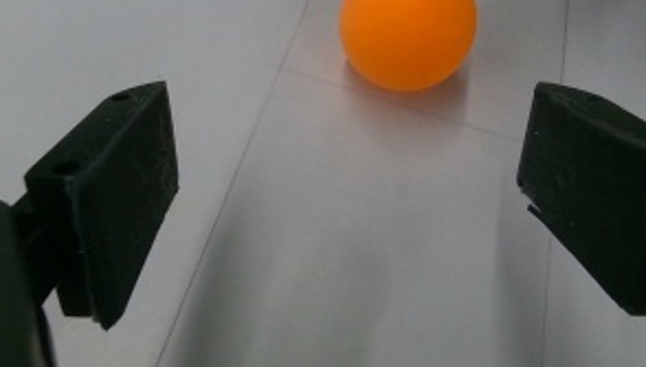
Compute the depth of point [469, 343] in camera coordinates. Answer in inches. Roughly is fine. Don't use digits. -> five inches
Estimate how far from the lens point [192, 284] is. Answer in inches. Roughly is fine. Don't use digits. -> five inches
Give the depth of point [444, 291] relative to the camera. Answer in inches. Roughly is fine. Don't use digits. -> five inches
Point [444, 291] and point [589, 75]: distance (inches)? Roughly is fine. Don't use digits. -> four inches
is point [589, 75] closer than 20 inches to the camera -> yes
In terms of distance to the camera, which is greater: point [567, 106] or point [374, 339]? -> point [374, 339]
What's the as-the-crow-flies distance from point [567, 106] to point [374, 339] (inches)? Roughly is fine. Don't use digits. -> three inches
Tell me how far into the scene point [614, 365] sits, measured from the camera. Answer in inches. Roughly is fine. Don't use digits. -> five inches
